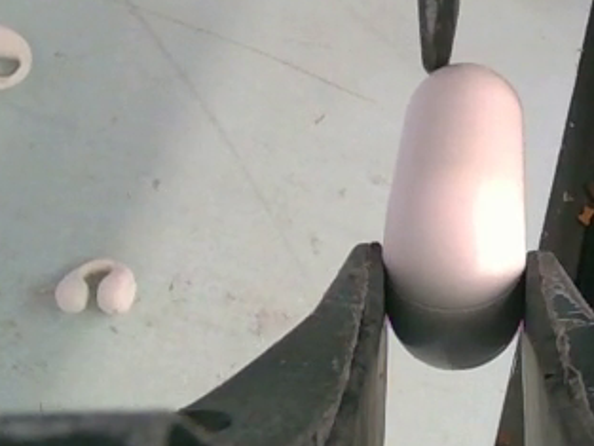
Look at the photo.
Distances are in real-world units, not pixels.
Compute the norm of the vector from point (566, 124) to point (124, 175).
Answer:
212 mm
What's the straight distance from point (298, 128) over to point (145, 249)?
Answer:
83 mm
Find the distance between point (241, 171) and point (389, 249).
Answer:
233 mm
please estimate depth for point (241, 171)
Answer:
361 mm
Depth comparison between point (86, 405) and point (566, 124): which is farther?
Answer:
point (566, 124)
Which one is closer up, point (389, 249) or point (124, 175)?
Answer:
point (389, 249)
